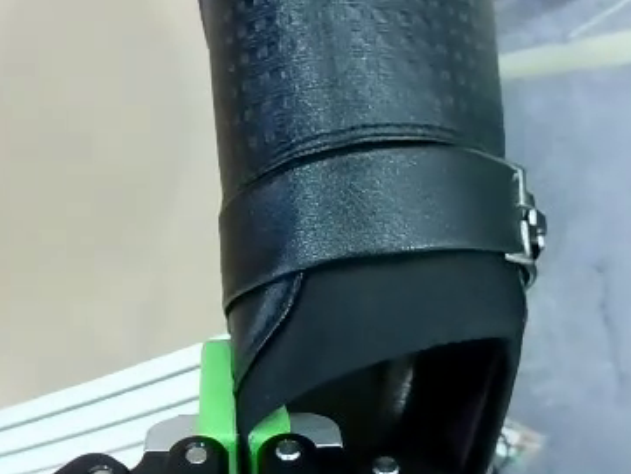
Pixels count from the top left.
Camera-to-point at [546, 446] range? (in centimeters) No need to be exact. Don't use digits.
one hundred fifty-one centimetres
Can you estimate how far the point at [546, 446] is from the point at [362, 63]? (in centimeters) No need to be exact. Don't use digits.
one hundred sixty-two centimetres
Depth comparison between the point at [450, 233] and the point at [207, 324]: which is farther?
the point at [207, 324]
